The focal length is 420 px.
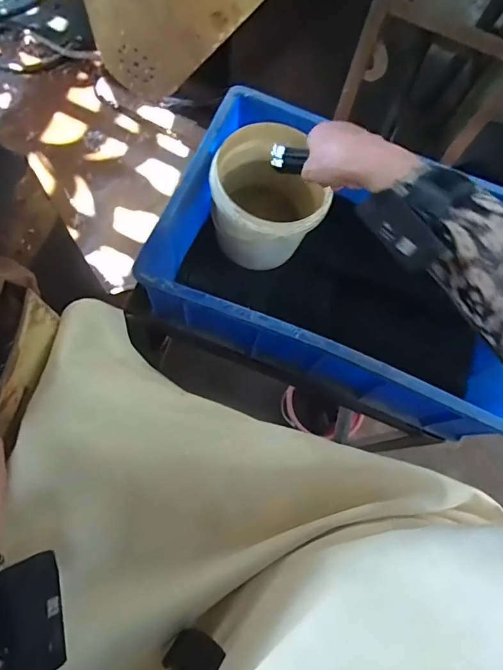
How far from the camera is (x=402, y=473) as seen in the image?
0.380m

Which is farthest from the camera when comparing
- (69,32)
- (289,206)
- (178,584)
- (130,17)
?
(69,32)

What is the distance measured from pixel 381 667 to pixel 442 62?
1.891 meters

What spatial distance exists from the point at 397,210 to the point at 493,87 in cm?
137.2

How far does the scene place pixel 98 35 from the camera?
1197mm

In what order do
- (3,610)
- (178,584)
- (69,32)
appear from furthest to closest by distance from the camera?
(69,32), (178,584), (3,610)

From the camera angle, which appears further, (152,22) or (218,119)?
(152,22)

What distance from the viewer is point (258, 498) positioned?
1.208 ft

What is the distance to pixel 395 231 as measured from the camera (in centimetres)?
33.0

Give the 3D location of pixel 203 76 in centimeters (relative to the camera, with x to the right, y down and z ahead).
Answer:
(-15.7, -84.0, 136.6)

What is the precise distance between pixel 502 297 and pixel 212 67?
134.4cm

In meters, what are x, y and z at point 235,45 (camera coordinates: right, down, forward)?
(-0.048, -0.850, 1.236)

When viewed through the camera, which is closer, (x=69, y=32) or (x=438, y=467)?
(x=438, y=467)

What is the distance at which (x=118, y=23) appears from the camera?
3.731 feet

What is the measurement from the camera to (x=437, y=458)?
4.521 ft

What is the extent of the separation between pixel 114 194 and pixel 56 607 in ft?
4.524

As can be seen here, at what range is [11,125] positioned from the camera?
1.465 m

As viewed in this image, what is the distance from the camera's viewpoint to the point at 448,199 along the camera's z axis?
1.092 feet

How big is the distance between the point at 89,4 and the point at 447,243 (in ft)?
4.186

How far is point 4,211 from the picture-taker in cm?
65.6

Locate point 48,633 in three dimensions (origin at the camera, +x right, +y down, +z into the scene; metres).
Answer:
(-0.133, 0.196, 0.276)

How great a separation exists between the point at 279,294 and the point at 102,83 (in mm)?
1238

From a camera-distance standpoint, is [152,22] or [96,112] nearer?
[152,22]
